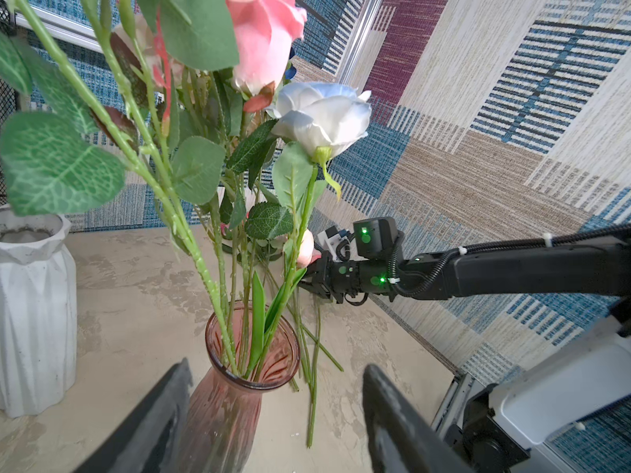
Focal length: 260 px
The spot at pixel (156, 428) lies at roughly 0.063 meters from the camera.
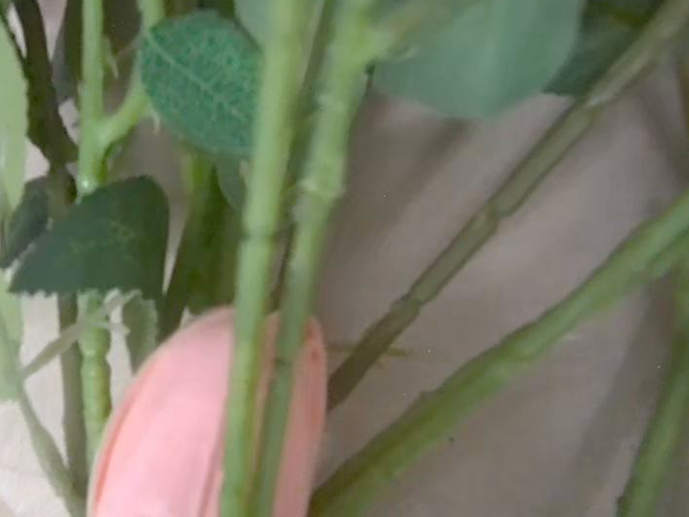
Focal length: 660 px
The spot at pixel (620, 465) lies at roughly 0.122 meters from the camera.
